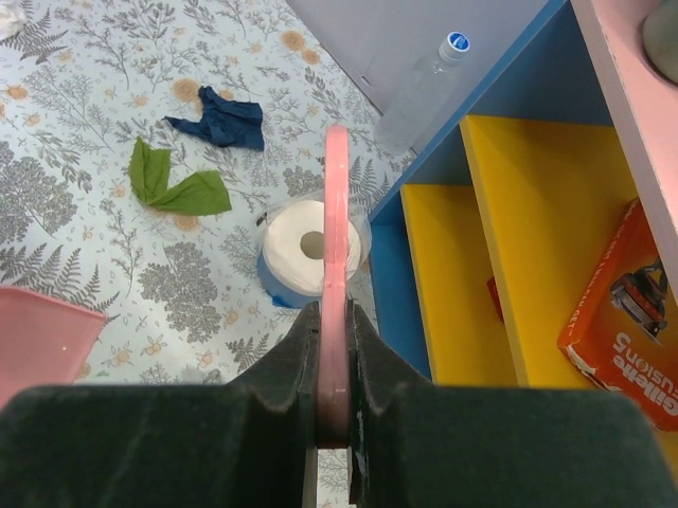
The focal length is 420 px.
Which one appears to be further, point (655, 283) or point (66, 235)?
point (66, 235)

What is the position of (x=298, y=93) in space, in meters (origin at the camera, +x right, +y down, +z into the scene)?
(-0.065, -0.261, 0.656)

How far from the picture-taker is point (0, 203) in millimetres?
493

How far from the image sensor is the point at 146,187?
0.536m

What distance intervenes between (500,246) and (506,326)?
63 mm

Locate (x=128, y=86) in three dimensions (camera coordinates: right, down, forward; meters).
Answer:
(-0.298, -0.244, 0.582)

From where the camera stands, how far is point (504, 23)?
48.5 cm

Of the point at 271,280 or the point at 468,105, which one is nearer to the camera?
the point at 468,105

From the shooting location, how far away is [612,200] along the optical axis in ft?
1.236

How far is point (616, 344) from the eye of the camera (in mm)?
305

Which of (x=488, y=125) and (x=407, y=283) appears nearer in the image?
(x=488, y=125)

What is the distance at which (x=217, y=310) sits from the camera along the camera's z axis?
1.717 ft

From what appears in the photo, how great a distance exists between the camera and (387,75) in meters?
0.658

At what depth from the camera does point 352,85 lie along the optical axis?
69.0 centimetres

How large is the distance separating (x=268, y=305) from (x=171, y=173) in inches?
8.79

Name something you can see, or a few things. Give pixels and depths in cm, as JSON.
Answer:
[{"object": "blue scrap", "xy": [225, 119], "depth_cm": 58.4}, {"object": "green scrap", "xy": [175, 185], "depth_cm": 53.9}, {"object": "pink brush", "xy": [337, 212], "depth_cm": 16.2}]

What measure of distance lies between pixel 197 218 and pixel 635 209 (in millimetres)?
488

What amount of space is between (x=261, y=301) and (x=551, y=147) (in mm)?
373
